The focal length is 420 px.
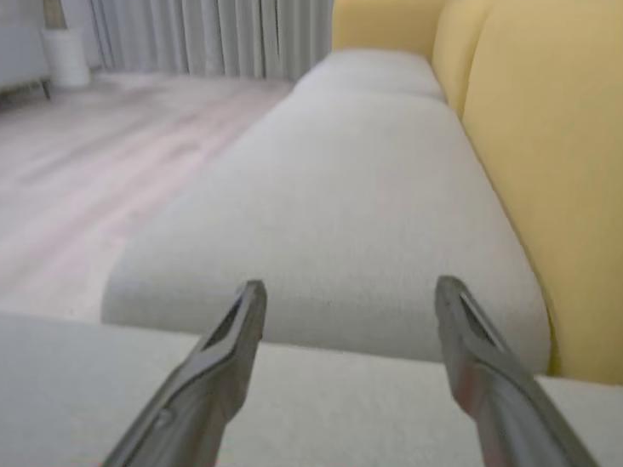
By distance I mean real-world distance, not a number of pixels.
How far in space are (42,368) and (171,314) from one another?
0.542 ft

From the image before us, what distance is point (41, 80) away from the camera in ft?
8.616

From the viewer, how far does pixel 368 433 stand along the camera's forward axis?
27.3cm

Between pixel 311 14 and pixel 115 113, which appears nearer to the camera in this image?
pixel 115 113

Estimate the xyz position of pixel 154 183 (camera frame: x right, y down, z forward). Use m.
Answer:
(-0.576, -0.183, 1.607)

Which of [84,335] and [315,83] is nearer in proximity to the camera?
[84,335]

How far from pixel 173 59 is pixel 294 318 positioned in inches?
141.04

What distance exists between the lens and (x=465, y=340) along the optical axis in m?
0.082

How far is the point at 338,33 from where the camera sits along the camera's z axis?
8.325 feet

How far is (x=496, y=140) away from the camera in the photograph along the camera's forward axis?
0.880 meters

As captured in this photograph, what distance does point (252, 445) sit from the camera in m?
0.264

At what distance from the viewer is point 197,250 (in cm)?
52.9

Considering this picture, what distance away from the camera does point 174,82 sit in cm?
329.6

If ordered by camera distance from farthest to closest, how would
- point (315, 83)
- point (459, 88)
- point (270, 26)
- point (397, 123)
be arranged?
point (270, 26) > point (315, 83) > point (459, 88) > point (397, 123)

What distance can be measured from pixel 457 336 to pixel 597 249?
43.5 centimetres

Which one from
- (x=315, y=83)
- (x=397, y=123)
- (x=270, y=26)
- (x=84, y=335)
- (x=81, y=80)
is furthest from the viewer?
(x=270, y=26)

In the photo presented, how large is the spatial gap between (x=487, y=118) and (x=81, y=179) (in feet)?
4.679

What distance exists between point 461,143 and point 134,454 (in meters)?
0.978

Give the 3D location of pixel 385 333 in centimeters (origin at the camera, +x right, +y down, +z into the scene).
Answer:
(8.3, 11.1, 45.4)

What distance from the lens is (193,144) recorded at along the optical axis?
201.2 cm

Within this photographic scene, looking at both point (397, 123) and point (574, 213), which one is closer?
point (574, 213)

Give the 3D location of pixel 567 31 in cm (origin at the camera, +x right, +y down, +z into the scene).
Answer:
(38.1, -30.2, 60.7)

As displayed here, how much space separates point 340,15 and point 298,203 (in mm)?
2241
